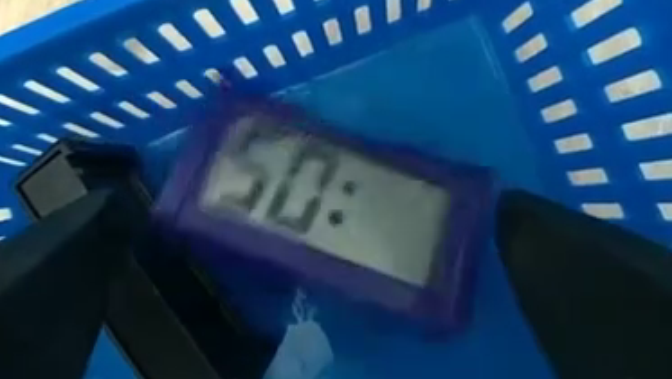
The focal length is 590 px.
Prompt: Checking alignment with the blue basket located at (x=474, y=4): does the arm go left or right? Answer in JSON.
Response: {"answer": "right"}

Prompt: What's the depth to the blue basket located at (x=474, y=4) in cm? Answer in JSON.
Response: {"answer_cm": 13.4}

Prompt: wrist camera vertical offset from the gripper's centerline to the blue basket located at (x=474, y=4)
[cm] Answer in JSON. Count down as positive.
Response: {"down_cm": -3.2}

